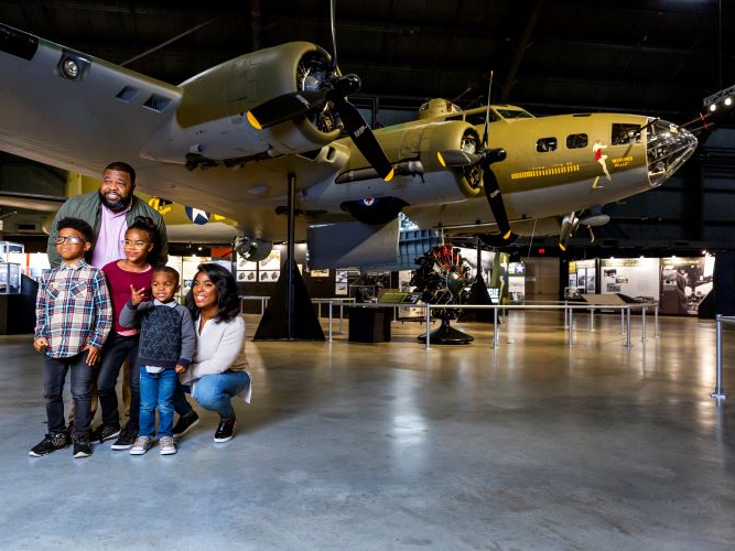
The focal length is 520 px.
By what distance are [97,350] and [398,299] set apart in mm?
8228

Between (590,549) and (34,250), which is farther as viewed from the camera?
(34,250)

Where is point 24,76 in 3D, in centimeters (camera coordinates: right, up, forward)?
(-439, 255, 650)

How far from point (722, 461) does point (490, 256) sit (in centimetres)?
1929

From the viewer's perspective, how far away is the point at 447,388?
19.4 ft

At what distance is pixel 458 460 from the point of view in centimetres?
337

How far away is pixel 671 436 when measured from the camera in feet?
13.3

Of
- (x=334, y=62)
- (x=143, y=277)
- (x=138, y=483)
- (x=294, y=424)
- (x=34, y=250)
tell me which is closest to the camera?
(x=138, y=483)

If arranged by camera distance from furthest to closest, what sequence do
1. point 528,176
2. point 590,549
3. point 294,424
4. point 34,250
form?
point 34,250, point 528,176, point 294,424, point 590,549

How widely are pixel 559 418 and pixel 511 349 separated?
18.4ft

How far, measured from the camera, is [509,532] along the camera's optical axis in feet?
7.68

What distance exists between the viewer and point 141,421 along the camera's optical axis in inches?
134

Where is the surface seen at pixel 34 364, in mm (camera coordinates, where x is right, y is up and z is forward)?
(-4776, -1273, 7285)

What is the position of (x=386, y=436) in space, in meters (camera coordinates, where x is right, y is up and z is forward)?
(0.14, -1.20, 3.88)

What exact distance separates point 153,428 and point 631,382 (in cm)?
561

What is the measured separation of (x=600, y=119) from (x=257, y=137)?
6.54m

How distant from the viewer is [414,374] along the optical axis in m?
6.93

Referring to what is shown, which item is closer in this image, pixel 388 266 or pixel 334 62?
pixel 334 62

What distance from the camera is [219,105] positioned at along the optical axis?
24.1ft

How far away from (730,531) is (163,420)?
3.14m

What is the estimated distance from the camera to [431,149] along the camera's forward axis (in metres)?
9.48

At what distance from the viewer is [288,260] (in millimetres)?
10380

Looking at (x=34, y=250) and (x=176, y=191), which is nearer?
(x=176, y=191)
